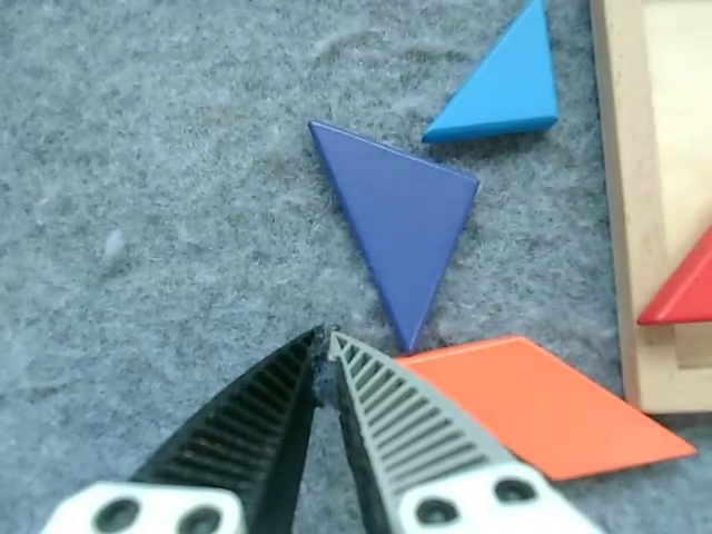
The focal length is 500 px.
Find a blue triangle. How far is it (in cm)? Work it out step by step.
Pixel: (507, 97)
Edge pixels: (479, 67), (551, 125)
Size in the image = √((551 - 479)² + (125 - 67)²) = 92 px
Physical size ≈ 2.3 cm
Distance = focal length · physical size / size in the image = 500 · 2.3 / 92 = 12.5 cm
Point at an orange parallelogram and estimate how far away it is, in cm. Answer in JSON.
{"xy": [547, 412], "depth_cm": 11.9}
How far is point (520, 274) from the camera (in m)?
0.132
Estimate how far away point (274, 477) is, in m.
0.084
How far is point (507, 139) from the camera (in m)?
0.135
